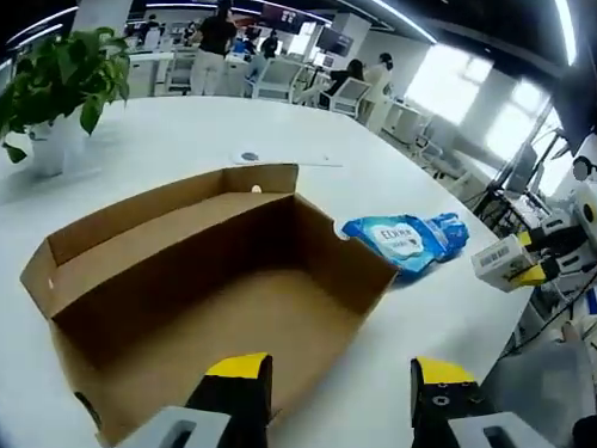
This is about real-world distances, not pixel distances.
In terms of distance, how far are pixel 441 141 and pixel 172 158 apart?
125.24 inches

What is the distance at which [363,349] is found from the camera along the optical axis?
258 mm

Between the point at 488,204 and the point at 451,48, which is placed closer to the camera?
the point at 488,204

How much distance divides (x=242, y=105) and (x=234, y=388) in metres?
0.978

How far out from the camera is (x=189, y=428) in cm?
4.4

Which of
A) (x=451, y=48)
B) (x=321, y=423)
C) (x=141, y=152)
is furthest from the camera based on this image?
(x=451, y=48)

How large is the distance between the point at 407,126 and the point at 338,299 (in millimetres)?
4502

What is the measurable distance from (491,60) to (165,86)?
16.674 feet

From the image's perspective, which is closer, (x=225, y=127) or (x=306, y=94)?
(x=225, y=127)

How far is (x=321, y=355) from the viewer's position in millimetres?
239

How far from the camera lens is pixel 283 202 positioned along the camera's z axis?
11.57 inches

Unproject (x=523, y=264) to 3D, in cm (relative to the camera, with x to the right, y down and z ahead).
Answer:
(25.3, 4.2, 19.8)

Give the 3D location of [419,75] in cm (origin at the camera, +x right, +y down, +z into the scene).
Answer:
(229.3, -309.8, 404.2)

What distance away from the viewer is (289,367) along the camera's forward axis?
8.71 inches

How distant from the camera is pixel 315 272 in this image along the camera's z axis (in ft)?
1.044

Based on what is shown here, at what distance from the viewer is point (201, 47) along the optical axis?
2.011m

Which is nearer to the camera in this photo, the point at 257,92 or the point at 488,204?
the point at 488,204

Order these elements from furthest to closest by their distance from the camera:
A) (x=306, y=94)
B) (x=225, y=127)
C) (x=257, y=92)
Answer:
(x=306, y=94), (x=257, y=92), (x=225, y=127)

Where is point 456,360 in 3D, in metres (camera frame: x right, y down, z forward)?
(0.214, 0.190, 0.261)

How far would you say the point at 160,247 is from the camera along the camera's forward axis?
0.625ft

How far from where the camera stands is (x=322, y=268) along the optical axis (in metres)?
0.307

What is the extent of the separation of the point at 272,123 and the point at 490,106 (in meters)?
4.401

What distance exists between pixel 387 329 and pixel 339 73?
3.038 meters
